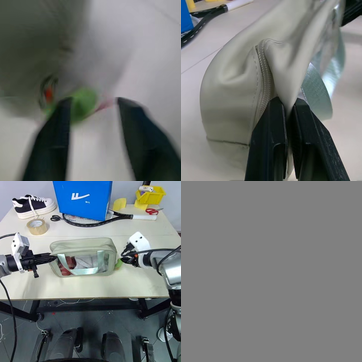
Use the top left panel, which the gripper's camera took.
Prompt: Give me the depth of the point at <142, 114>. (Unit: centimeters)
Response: 7.5 cm

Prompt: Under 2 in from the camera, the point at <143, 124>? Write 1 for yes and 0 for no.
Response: 0

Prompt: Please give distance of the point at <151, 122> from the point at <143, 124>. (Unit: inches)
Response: 0.2 in

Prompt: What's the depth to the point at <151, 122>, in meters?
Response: 0.073 m

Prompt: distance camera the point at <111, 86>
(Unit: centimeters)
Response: 19.1 cm

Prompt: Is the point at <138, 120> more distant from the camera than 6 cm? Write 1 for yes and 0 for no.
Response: 1

